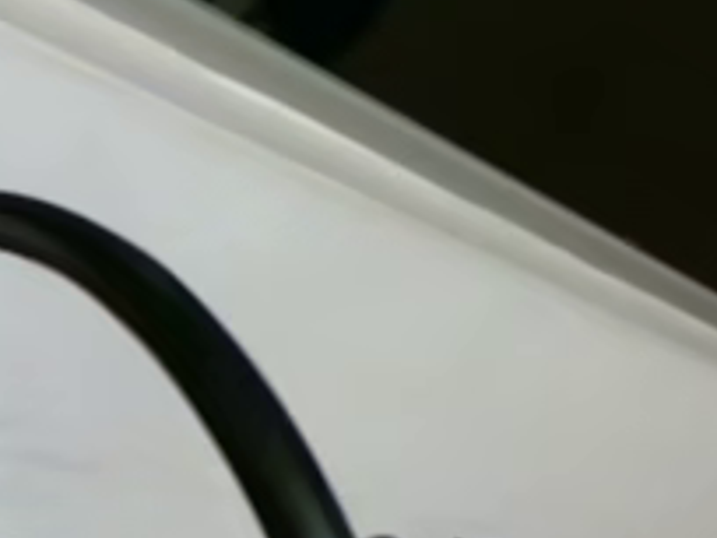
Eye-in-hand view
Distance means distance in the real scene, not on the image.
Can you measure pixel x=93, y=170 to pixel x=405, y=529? I'd say 424 mm.
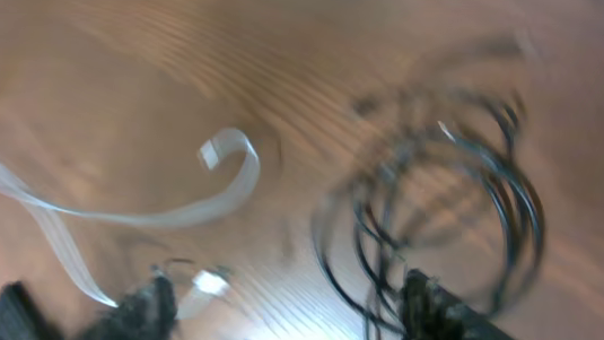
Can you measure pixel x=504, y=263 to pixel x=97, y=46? I'd say 649 mm.
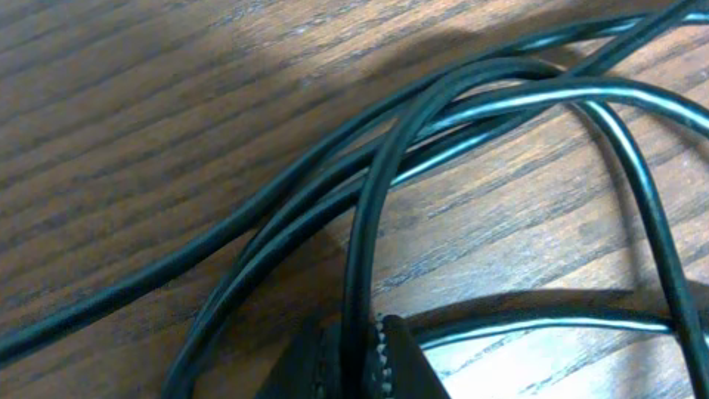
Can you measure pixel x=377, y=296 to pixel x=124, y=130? I'd say 64 mm.
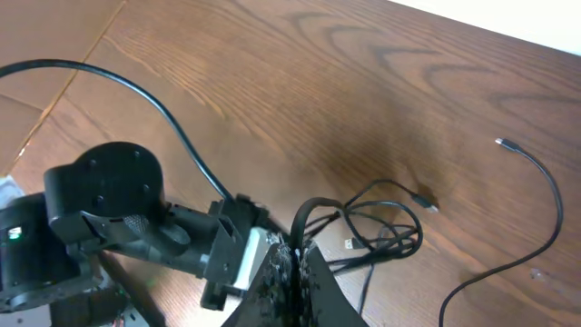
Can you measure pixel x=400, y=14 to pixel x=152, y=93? I'd say 559 mm.
